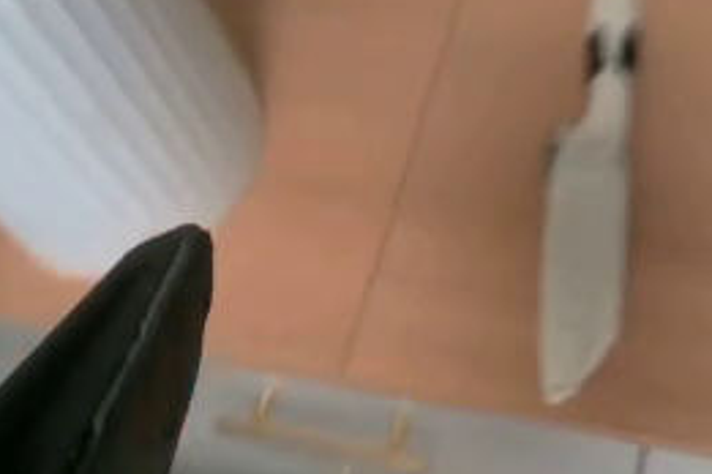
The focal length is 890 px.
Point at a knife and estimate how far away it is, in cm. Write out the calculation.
Position in the image: (587, 172)
Opposite edges: (550, 183), (629, 188)
Size in pixels = √((629 − 550)² + (188 − 183)²) = 79 px
Physical size ≈ 4.1 cm
Distance = focal length × physical size / size in pixels = 890 × 4.1 / 79 = 46.2 cm
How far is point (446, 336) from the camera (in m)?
0.45
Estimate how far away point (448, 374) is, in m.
0.44
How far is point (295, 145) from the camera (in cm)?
50.5
